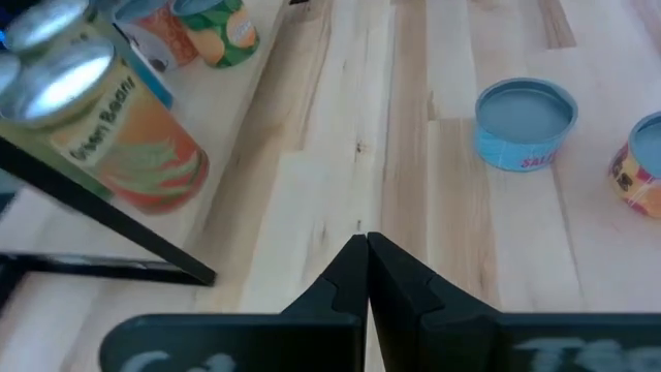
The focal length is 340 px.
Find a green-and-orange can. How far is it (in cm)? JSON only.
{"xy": [88, 110], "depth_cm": 17.5}
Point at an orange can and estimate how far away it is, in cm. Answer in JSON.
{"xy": [152, 27], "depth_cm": 31.9}
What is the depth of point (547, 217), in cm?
22.3
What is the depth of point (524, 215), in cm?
22.8
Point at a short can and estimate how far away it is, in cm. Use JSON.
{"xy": [527, 110], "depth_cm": 24.3}
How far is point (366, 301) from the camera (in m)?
0.066
